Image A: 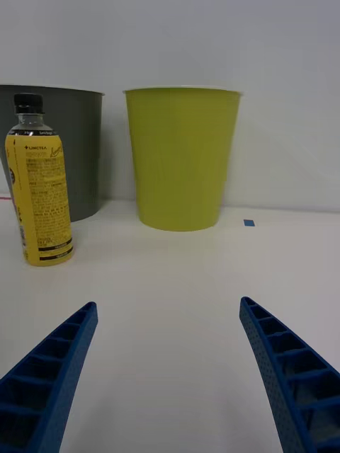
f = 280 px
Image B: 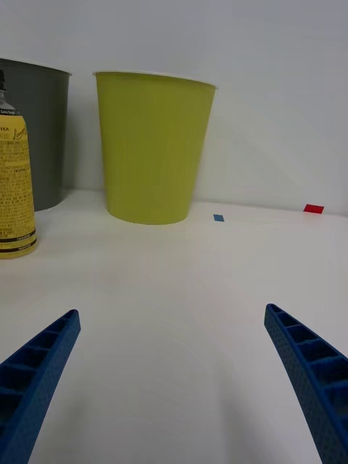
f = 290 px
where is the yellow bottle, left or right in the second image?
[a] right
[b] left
[b]
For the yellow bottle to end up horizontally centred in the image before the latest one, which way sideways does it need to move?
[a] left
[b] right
[b]
